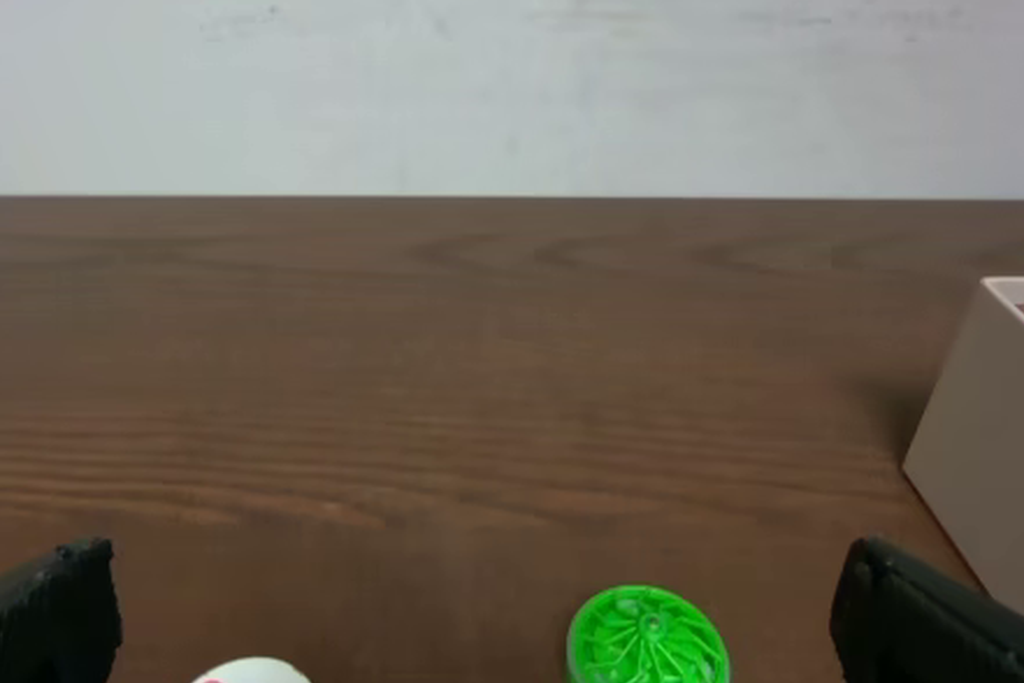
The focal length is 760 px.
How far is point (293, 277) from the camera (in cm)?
49.8
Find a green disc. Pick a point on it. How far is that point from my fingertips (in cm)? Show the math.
Where the fingertips would meet: at (458, 580), depth: about 9.5 cm
Green disc: at (648, 656), depth: about 23.8 cm
Ahead = object depth - fingertip depth = 23.8 - 9.5 = 14.3 cm
Right of the fingertips: about 5.9 cm
Down from the fingertips: about 7.5 cm
Straight-line distance = sqrt(ahead^2 + right^2 + down^2) = sqrt(14.3^2 + 5.9^2 + 7.5^2) = 17.2 cm
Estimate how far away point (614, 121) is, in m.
0.572
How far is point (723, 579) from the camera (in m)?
0.296
